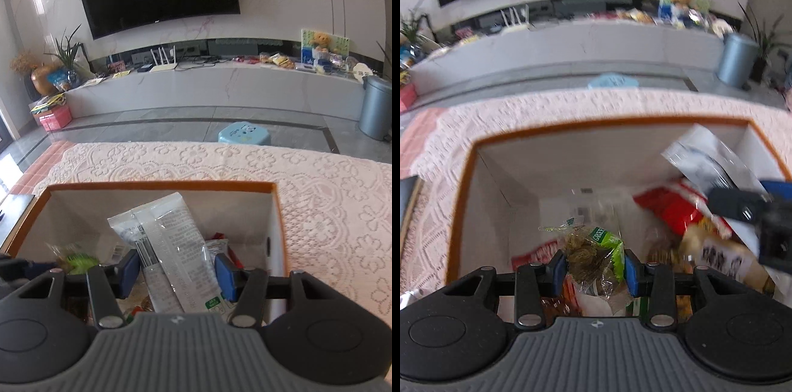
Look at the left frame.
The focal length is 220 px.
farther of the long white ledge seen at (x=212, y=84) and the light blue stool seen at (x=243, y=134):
the long white ledge
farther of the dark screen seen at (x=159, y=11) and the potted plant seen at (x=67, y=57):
the potted plant
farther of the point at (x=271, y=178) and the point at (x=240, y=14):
the point at (x=240, y=14)
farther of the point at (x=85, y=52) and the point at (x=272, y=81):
the point at (x=85, y=52)
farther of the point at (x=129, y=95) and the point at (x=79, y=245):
the point at (x=129, y=95)
